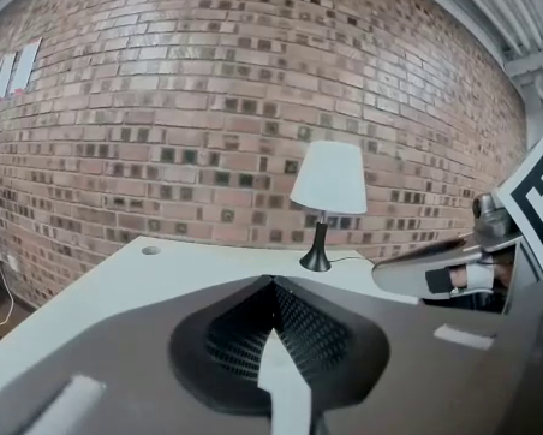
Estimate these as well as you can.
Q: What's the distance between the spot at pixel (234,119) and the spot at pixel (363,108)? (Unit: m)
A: 0.472 m
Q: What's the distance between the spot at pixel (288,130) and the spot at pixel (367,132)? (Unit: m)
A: 0.303 m
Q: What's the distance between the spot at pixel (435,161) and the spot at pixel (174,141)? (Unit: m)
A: 1.097 m
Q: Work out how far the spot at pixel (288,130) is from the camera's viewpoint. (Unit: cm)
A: 53.9 cm
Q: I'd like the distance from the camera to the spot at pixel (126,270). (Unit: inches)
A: 14.6 in
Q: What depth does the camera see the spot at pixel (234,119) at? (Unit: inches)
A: 20.0 in
